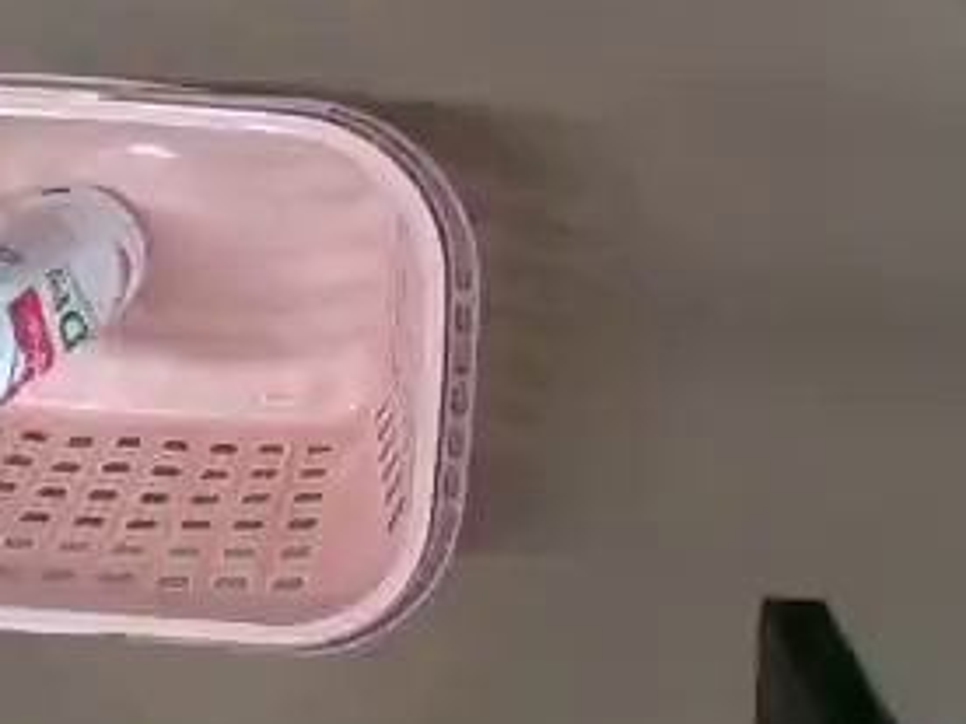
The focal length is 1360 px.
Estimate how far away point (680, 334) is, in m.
0.643
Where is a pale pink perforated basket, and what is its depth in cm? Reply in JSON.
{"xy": [236, 473], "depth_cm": 60.4}
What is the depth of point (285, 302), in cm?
63.9
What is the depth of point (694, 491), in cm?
65.6
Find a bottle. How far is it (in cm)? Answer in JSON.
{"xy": [26, 295], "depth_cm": 48.5}
